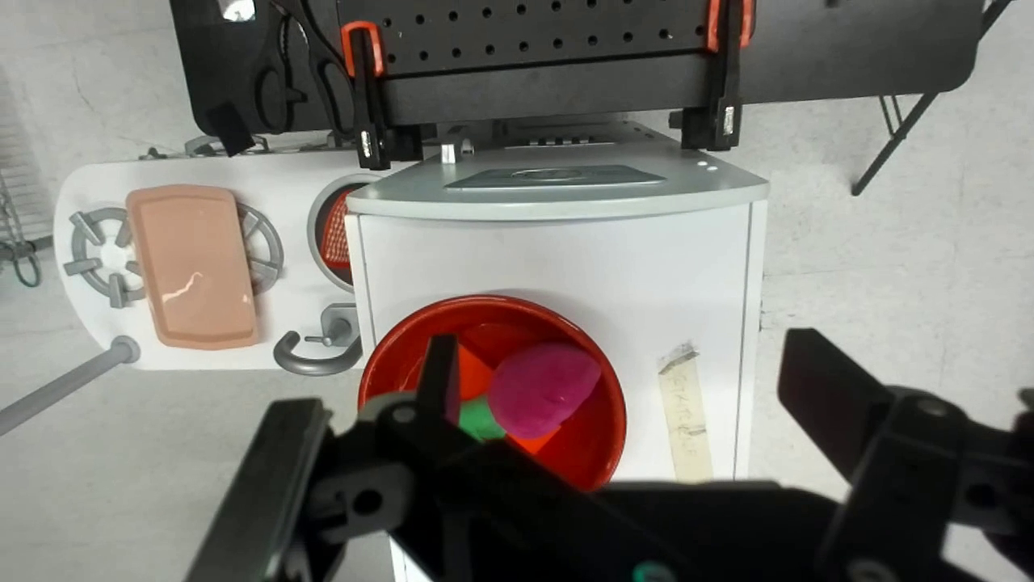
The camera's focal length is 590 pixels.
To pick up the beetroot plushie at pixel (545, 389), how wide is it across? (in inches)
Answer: Close to 2.6 in.
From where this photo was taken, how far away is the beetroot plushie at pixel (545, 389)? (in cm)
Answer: About 32.7 cm from the camera.
